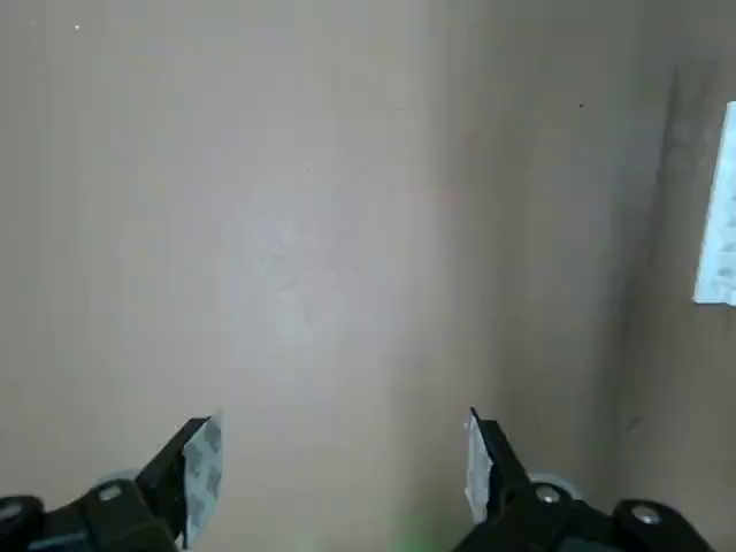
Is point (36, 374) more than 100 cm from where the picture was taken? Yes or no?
No
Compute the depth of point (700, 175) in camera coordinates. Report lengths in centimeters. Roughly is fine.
48 cm
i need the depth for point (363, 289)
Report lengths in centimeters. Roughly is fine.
53 cm
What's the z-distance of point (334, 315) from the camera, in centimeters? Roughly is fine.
54 cm
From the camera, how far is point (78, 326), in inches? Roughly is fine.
22 in
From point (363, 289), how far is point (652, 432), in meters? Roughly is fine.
0.42 m
